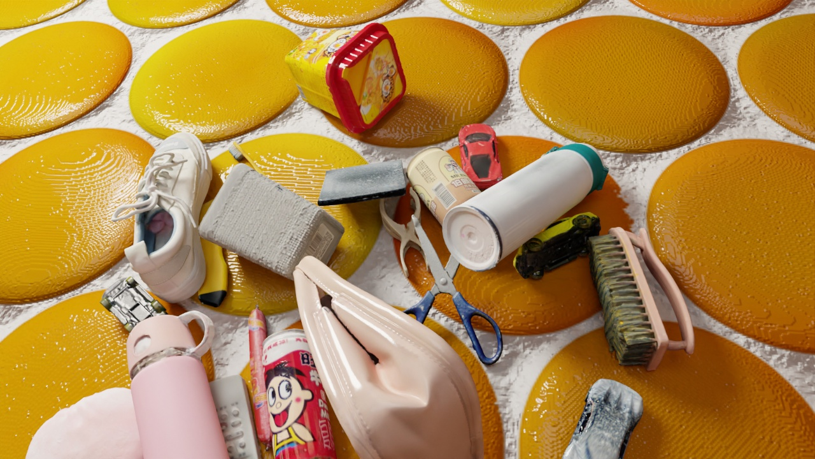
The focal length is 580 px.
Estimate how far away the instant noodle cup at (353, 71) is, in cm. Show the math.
Edges: (316, 30), (362, 132)
True span across the view ~ 14.7 cm
Span in pixels = sqrt((362 - 316)**2 + (132 - 30)**2) = 112 px
Distance from the camera = focal length * true span / span in pixels = 580 * 14.7 / 112 = 76.1 cm
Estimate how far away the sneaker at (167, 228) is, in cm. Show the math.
Edges: (177, 132), (166, 301)
True span across the view ~ 19.2 cm
Span in pixels = sqrt((177 - 166)**2 + (301 - 132)**2) = 169 px
Distance from the camera = focal length * true span / span in pixels = 580 * 19.2 / 169 = 65.9 cm
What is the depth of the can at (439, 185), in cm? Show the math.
Edges: (418, 152), (458, 204)
True span across the view ~ 7.4 cm
Span in pixels = sqrt((458 - 418)**2 + (204 - 152)**2) = 66 px
Distance from the camera = focal length * true span / span in pixels = 580 * 7.4 / 66 = 65.0 cm
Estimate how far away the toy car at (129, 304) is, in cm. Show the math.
Edges: (100, 301), (167, 313)
True span across the view ~ 7.2 cm
Span in pixels = sqrt((167 - 100)**2 + (313 - 301)**2) = 68 px
Distance from the camera = focal length * true span / span in pixels = 580 * 7.2 / 68 = 61.4 cm
